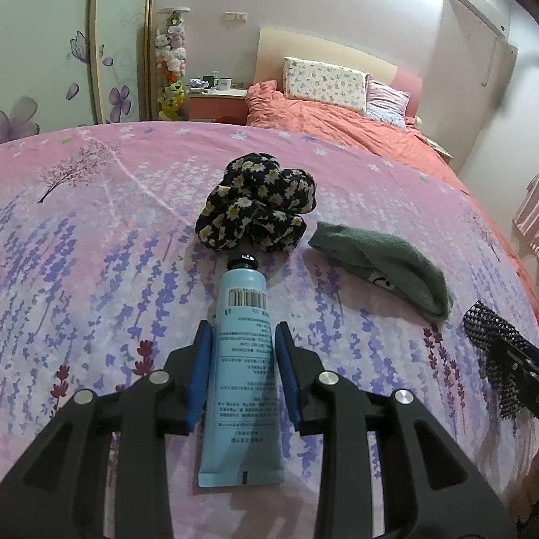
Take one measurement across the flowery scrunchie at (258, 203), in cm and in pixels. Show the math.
Real size ≈ 6.1 cm
Edges: (212, 189), (304, 231)
Size in the image = √((304 - 212)² + (231 - 189)²) = 101 px
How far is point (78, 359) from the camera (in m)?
0.110
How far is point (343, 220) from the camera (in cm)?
20.7
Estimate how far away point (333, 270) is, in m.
0.168
